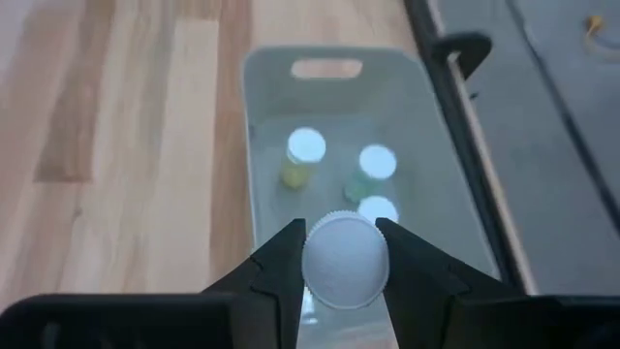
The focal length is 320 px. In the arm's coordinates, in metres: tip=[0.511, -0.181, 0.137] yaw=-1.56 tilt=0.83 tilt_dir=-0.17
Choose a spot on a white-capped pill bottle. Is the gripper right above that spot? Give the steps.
White-capped pill bottle: at (346, 261)
Going straight down, the gripper lands at: (340, 229)
Error right in the picture ≈ -0.005 m
Error up in the picture ≈ -0.015 m
Picture right, in the arm's axes = (cos(yaw), sin(yaw)) = (cos(-1.56), sin(-1.56)) = (0.011, -1.000)
Picture up, in the arm's axes = (-sin(yaw), cos(yaw)) = (1.000, 0.011)
Move = error right × picture right + error up × picture up = -0.005 × (0.011, -1.000) + (-0.015) × (1.000, 0.011) = (-0.015, 0.005) m
Goal = tip + move = (0.511, -0.181) + (-0.015, 0.005) = (0.496, -0.176) m
Length of the move = √((-0.015)² + 0.005²) = 0.016 m
Lined up (within 0.02 m)? 0.016 < 0.02, so yes
